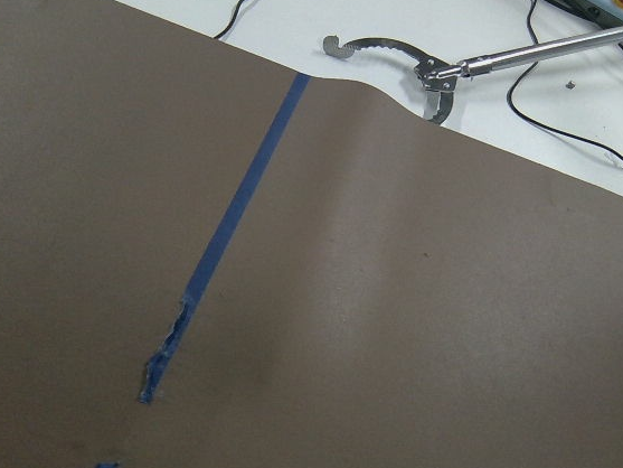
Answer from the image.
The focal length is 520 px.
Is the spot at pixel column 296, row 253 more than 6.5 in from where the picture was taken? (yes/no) yes
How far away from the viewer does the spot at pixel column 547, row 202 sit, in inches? 14.6 in
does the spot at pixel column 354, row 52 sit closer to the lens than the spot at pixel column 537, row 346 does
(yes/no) no
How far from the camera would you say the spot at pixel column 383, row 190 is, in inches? 13.7 in
